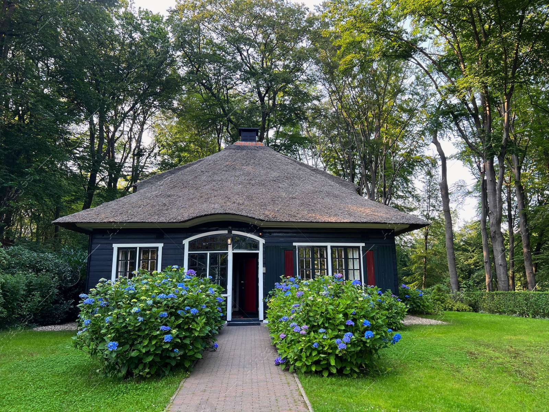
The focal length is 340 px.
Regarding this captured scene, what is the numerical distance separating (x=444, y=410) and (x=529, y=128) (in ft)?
62.2

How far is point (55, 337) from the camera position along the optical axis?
8.14m

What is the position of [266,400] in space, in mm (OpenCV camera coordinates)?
(-91, 2306, 3967)

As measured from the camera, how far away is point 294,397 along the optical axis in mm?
4066

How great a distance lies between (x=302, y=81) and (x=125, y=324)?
64.2ft

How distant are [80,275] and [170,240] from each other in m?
3.77

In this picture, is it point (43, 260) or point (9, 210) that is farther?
point (9, 210)

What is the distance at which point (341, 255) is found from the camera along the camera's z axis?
34.6 ft

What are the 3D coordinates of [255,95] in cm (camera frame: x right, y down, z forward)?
(-128, -743, 2258)

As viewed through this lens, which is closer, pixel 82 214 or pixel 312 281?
pixel 312 281

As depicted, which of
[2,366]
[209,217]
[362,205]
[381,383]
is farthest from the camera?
[362,205]

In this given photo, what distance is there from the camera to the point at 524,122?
17.3 meters

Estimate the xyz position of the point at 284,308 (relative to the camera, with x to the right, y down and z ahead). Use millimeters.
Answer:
(177, 1852, 6059)

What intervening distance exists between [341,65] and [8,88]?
14171 mm

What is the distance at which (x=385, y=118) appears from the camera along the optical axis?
19266 mm

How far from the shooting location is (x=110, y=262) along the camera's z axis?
10164 mm

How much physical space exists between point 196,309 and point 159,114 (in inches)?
854

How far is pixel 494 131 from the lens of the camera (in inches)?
622

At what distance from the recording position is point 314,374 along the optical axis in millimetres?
4871

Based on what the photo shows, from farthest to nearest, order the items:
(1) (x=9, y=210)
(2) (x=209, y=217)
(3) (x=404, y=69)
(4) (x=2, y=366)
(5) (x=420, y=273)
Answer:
(5) (x=420, y=273), (3) (x=404, y=69), (1) (x=9, y=210), (2) (x=209, y=217), (4) (x=2, y=366)

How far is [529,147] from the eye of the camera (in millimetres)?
18156

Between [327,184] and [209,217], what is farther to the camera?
[327,184]

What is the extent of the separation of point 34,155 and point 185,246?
10.0 m
